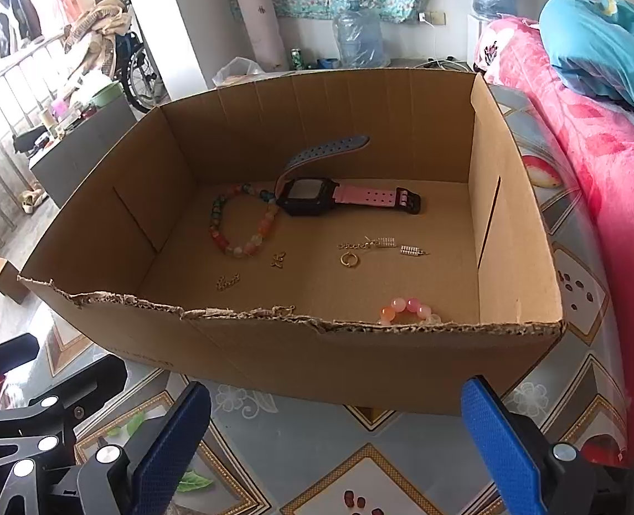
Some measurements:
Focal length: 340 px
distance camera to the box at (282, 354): 5.3 inches.
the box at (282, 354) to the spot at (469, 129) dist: 9.3 inches.
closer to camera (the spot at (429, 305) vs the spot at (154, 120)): The spot at (429, 305).
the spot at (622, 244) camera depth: 8.3 inches.
